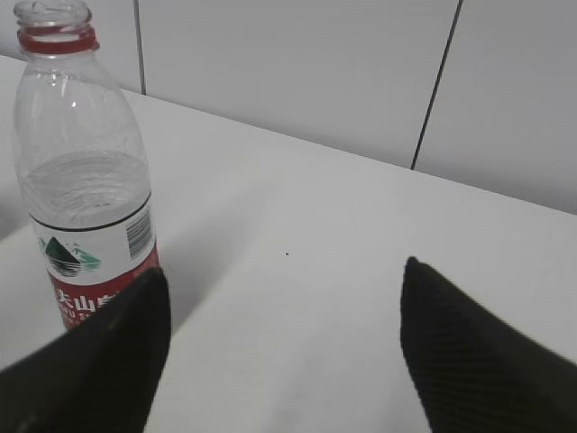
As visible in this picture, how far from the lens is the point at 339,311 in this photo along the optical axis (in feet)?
1.16

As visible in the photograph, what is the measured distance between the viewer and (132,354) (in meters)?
0.09

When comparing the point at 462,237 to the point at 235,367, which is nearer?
the point at 235,367

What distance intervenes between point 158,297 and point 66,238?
5.82 inches

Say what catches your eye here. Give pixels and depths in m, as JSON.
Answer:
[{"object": "bottle", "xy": [86, 171], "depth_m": 0.216}]

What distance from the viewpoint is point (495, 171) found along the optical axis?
0.53 m

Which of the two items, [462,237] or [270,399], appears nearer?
[270,399]

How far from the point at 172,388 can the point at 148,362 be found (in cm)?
21.4

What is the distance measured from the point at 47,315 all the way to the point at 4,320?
3.0cm

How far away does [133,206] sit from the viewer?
239mm

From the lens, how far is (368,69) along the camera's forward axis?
20.51 inches

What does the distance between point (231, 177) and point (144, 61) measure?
10.65 inches

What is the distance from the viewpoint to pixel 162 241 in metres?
0.41

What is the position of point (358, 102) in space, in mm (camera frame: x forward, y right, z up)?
(548, 84, 121)

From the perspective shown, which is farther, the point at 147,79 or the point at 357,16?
the point at 147,79

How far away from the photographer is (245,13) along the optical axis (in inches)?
21.55

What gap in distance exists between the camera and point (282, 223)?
1.456 ft

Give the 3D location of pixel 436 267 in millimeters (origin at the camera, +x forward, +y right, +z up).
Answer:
(404, 133, -61)
